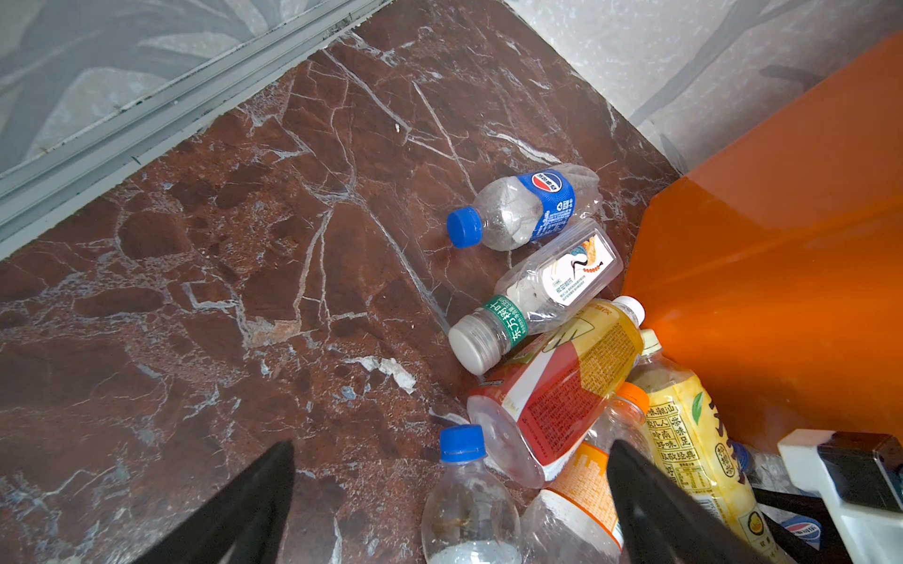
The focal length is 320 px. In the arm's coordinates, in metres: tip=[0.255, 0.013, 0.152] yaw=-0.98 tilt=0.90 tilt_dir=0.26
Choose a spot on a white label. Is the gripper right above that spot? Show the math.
White label: at (569, 275)
Going straight down, the gripper lands at: (365, 434)
Offset right in the picture ≈ 0.140 m
Offset up in the picture ≈ 0.107 m
Picture right, in the arm's axes = (cos(yaw), sin(yaw)) = (cos(-0.98), sin(-0.98)) = (0.557, -0.830)
Picture up, in the arm's axes = (-sin(yaw), cos(yaw)) = (0.830, 0.557)
Move = offset right × picture right + offset up × picture up = 0.140 × (0.557, -0.830) + 0.107 × (0.830, 0.557) = (0.167, -0.057) m
Target = tip + move = (0.255, 0.013) + (0.167, -0.057) = (0.422, -0.044) m
Length of the move = √(0.167² + (-0.057)²) = 0.176 m
Lined up (within 0.02 m)? 0.176 ≥ 0.02, so no
